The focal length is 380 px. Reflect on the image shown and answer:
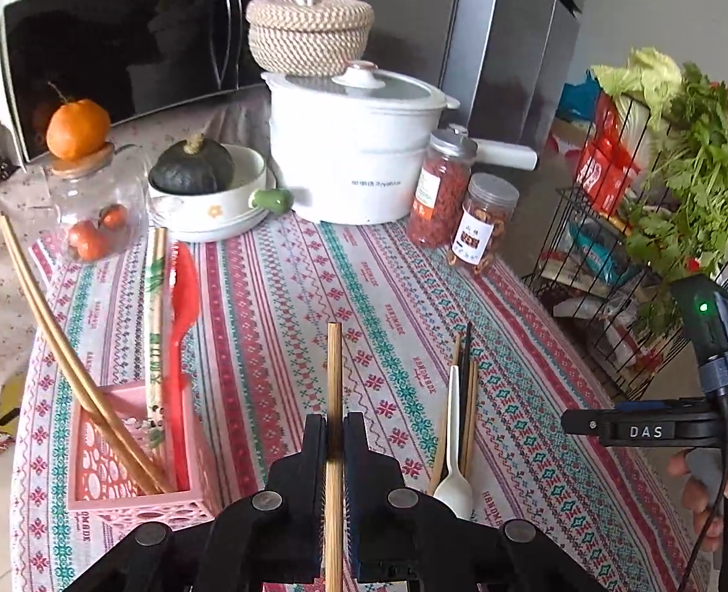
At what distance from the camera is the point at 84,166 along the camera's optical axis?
33.1cm

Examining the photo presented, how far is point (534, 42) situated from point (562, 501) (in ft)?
3.118

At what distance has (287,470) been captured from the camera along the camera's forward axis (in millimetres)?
86

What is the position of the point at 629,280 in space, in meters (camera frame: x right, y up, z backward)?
(0.406, 0.032, -0.473)

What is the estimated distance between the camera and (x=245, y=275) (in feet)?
1.358

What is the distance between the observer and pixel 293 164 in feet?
1.490

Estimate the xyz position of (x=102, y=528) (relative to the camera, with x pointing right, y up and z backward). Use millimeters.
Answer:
(-193, -170, -191)

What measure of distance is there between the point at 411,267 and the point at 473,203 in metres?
0.112

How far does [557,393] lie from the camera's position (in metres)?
0.350

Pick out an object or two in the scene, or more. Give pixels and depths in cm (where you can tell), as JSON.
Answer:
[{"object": "pink utensil basket", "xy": [135, 460], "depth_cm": 18.6}, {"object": "patterned tablecloth", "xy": [284, 295], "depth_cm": 40.0}, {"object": "red spoon", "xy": [180, 314], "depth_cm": 18.3}, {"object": "single wooden chopstick", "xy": [333, 529], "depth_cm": 11.5}, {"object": "large white pot", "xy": [356, 140], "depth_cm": 41.0}, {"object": "glass jar", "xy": [95, 208]}]

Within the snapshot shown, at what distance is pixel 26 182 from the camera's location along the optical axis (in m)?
0.385

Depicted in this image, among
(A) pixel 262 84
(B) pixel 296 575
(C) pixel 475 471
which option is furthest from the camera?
(A) pixel 262 84

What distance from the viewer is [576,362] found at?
15.23 inches

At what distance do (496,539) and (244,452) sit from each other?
0.247 m

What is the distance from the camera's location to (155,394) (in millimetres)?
188

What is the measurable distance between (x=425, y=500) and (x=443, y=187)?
0.417m

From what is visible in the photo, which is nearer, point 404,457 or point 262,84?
point 404,457

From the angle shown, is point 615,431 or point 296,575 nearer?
point 296,575
